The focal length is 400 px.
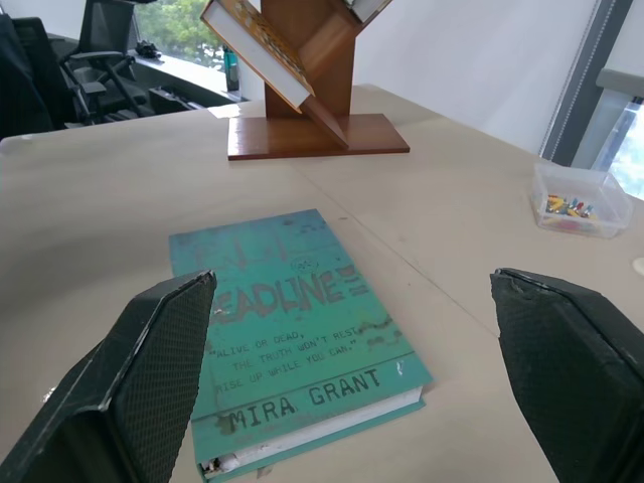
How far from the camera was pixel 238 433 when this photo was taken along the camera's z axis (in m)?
0.254

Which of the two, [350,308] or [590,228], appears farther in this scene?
[590,228]

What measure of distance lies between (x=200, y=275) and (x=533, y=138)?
92.3cm

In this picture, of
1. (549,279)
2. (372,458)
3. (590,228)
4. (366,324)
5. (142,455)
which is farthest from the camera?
(590,228)

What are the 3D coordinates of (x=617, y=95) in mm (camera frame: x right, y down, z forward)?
(582, -283, 762)

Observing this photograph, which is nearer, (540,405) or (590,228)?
(540,405)

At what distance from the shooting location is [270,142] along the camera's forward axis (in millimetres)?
663

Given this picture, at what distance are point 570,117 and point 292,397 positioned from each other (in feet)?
2.665

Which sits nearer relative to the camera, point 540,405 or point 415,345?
point 540,405

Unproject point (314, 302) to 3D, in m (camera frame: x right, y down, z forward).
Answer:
(-0.002, 0.053, 0.348)

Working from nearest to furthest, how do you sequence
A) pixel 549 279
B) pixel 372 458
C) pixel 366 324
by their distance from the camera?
pixel 549 279 < pixel 372 458 < pixel 366 324

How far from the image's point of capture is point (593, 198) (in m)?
0.525

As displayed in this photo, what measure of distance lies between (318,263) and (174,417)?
318 mm

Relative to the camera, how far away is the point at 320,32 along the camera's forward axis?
646 mm

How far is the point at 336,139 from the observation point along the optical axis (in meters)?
0.642

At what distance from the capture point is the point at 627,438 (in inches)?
2.37

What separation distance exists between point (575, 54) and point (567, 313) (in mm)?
899

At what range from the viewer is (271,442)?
10.02 inches

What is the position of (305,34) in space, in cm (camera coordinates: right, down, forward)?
(-2.0, -35.5, 67.9)

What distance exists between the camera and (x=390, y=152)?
2.181 feet

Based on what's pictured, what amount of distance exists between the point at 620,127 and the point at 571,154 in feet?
0.307

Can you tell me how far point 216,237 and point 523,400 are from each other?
1.214ft

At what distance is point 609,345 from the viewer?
64 millimetres
